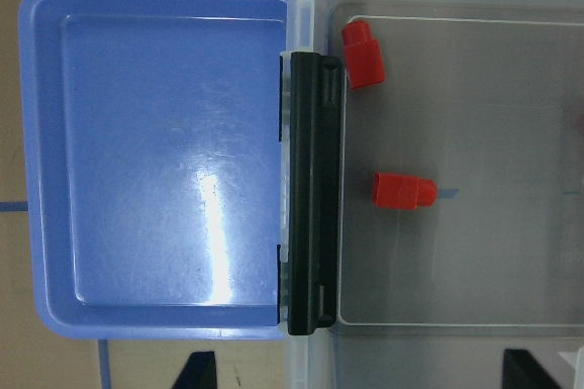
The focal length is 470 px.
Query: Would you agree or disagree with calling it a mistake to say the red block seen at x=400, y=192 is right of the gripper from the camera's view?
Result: disagree
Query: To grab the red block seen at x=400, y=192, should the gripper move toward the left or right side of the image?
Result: right
